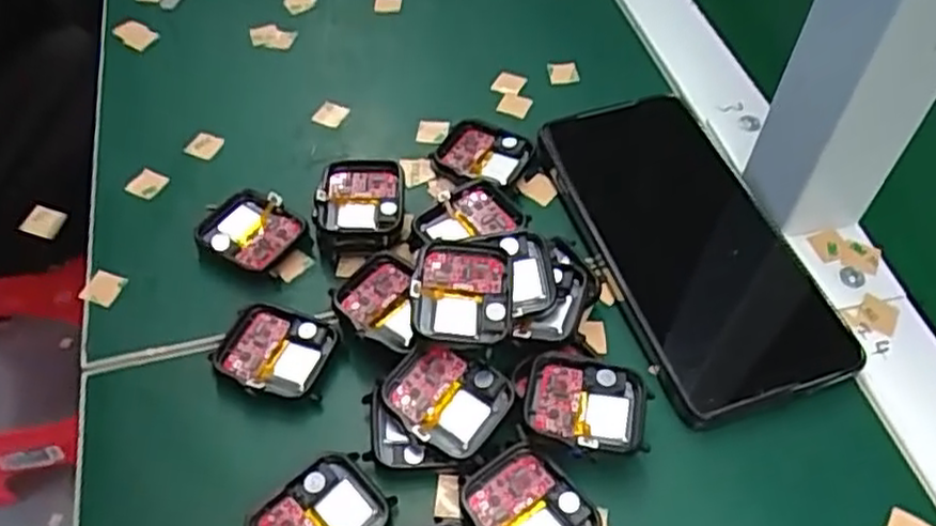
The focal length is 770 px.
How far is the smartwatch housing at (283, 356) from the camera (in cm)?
30.7
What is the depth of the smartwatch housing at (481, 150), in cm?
36.8
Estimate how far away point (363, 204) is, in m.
0.331
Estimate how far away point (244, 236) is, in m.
0.336
